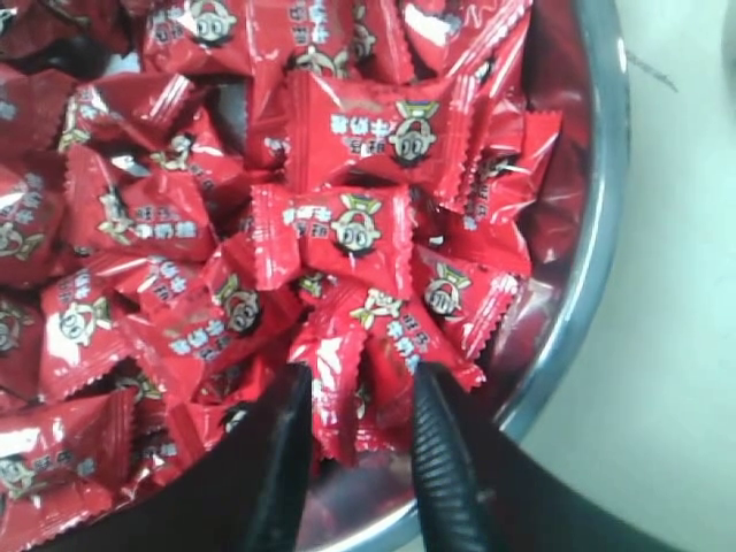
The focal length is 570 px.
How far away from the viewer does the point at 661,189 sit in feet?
0.56

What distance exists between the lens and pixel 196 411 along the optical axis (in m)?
0.14

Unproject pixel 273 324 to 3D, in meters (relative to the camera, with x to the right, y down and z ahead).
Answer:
(-0.026, 0.020, 0.157)

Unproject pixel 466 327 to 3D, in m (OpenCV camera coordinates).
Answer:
(0.028, 0.021, 0.157)

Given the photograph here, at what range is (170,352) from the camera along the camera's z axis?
0.14 meters

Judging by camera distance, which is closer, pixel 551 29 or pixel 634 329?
pixel 551 29

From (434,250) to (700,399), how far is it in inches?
3.86

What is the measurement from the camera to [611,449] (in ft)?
0.60

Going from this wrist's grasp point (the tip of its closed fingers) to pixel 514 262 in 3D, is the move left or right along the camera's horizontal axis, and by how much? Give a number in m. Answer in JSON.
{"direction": "right", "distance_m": 0.041}

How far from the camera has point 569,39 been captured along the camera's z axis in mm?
134

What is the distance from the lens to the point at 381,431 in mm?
147

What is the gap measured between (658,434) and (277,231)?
5.38 inches

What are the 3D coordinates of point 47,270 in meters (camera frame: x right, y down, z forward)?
(-0.091, 0.005, 0.163)

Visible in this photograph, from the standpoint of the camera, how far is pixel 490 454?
8.2 centimetres

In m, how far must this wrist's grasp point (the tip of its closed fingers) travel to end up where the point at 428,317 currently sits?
0.04

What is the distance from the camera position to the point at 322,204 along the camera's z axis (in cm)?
14.2

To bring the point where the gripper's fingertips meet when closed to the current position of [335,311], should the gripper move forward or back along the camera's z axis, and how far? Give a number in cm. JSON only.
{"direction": "forward", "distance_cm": 2.5}

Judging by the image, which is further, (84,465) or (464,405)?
(84,465)

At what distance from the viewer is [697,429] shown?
0.596 feet

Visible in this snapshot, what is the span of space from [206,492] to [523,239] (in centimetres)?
10.4

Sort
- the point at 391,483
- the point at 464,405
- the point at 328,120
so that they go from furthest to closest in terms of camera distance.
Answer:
the point at 391,483
the point at 328,120
the point at 464,405

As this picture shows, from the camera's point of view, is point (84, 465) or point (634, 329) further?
point (634, 329)

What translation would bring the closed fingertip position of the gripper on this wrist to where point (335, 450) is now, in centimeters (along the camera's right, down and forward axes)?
(-0.7, 1.7, 1.9)

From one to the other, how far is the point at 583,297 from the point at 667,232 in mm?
55

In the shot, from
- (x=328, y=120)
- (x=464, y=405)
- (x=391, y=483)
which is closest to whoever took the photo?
(x=464, y=405)

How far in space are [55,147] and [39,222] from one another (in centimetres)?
2.2

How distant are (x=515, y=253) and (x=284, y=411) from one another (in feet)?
0.27
